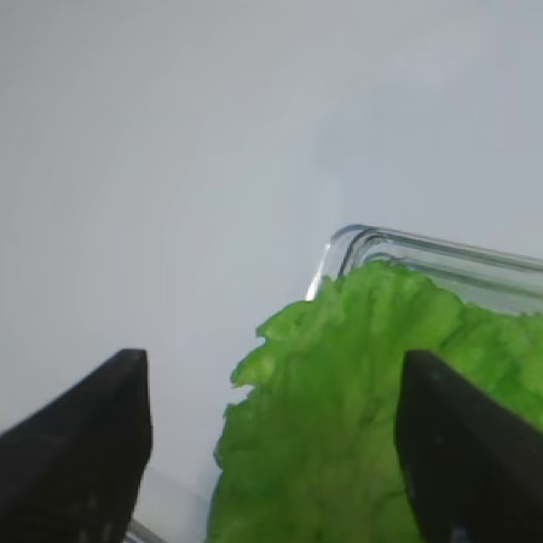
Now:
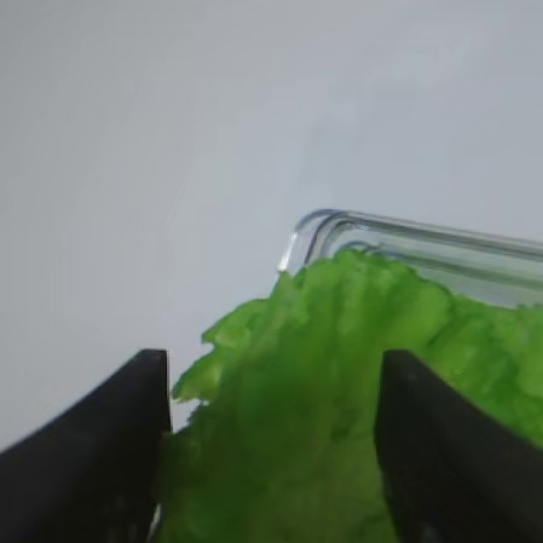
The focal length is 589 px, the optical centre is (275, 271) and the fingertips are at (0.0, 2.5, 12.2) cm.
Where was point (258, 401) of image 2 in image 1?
[303, 387]
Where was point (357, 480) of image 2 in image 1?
[379, 461]
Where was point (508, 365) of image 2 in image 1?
[511, 365]
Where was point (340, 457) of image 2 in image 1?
[366, 441]
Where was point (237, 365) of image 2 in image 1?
[286, 356]
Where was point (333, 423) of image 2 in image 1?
[361, 412]
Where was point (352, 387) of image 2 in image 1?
[377, 381]
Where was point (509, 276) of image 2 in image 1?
[514, 287]
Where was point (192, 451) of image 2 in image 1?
[249, 424]
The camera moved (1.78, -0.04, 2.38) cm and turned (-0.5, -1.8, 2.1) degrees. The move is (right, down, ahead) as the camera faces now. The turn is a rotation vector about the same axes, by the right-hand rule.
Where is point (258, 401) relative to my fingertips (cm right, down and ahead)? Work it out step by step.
Same point in image 1: (303, 387)
Lens distortion: small
With the camera's turn undone = (303, 387) rotated by (0.5, 1.8, -2.1) degrees = (326, 380)
Shift in x = 326 − 258 = 68 px
Pixels from centre = 326 − 275 = 51 px
Depth = (focal length × move right − pixels from centre × move ahead) / shift = (589 × 1.78 − 51 × 2.38) / 68 = (1048.42 − 121.38) / 68 = 927.04 / 68 = 13.6 cm
Right of the camera = (x − centre x) × depth / focal length = (258 − 275) × 13.6 / 589 = -0.4 cm
Down from the camera = (y − centre y) × depth / focal length = (401 − 271) × 13.6 / 589 = 3.0 cm
Offset = (right, down, depth) − fingertips = (-0.4, 3.0, 13.6) − (0.0, 2.5, 12.2) = (-0.4, 0.5, 1.4) cm
Would the fingertips close on that exact spot? maybe
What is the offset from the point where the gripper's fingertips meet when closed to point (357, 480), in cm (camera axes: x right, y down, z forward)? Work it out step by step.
Same point in image 1: (379, 461)
Lens distortion: small
With the camera's turn undone = (379, 461) rotated by (0.5, 1.8, -2.1) degrees = (405, 452)
Shift in x = 405 − 357 = 48 px
Pixels from centre = 405 − 275 = 130 px
Depth = (focal length × move right − pixels from centre × move ahead) / shift = (589 × 1.78 − 130 × 2.38) / 48 = (1048.42 − 309.4) / 48 = 739.02 / 48 = 15.4 cm
Right of the camera = (x − centre x) × depth / focal length = (357 − 275) × 15.4 / 589 = 2.1 cm
Down from the camera = (y − centre y) × depth / focal length = (480 − 271) × 15.4 / 589 = 5.5 cm
Offset = (right, down, depth) − fingertips = (2.1, 5.5, 15.4) − (0.0, 2.5, 12.2) = (2.1, 3.0, 3.2) cm
Would the fingertips close on that exact spot? no
